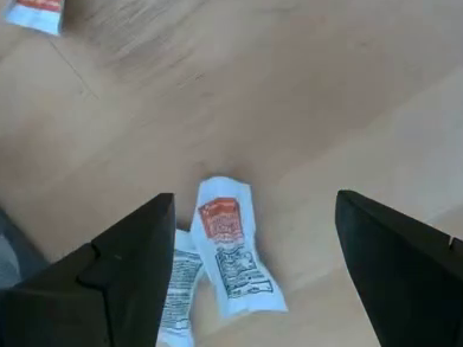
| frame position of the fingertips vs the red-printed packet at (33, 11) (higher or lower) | lower |
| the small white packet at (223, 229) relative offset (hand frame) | 0.8 centimeters to the left; 2.8 centimeters down; 3.0 centimeters forward |
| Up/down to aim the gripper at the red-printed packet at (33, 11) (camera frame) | up |
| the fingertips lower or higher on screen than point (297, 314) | higher |
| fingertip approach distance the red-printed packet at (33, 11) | 3.5 centimeters |
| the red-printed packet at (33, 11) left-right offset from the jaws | 7.0 centimeters to the left |
